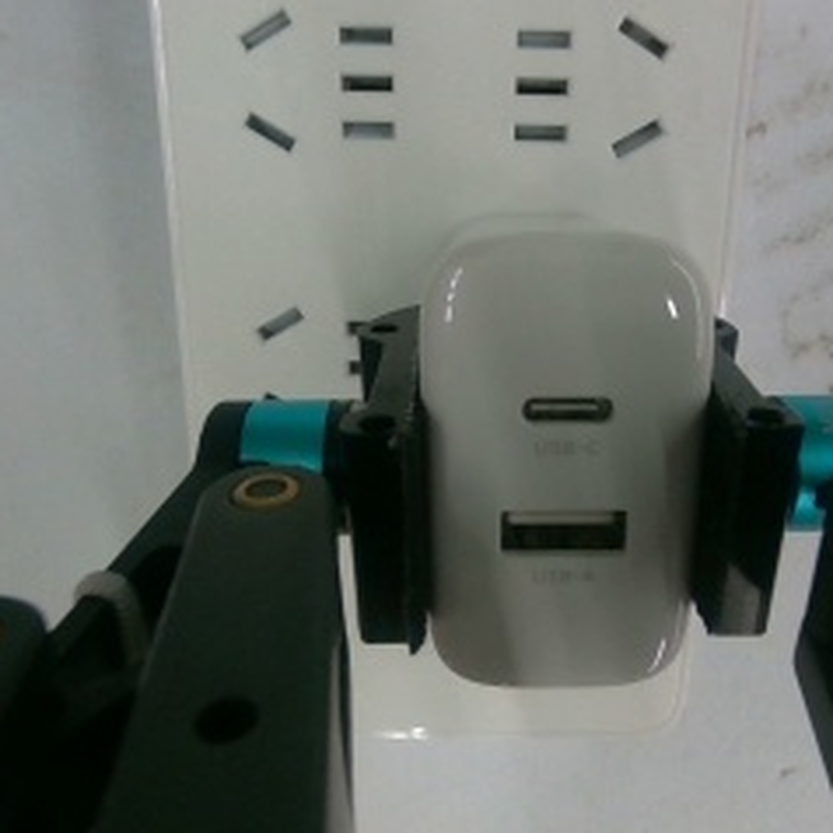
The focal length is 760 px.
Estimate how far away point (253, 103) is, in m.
0.110
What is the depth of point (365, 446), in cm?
7.6
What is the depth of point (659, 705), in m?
0.137
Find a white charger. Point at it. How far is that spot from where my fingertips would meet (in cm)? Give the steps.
Where the fingertips would meet: pixel (538, 456), depth ≈ 11.2 cm
White charger: pixel (565, 334), depth ≈ 8.2 cm
Ahead = object depth − fingertip depth = 8.2 − 11.2 = -3.0 cm
Right of the fingertips ≈ 0.0 cm
Down from the fingertips ≈ -1.5 cm
Straight-line distance = √(ahead² + right² + down²) = √((-3.0)² + 0.0² + (-1.5)²) = 3.4 cm
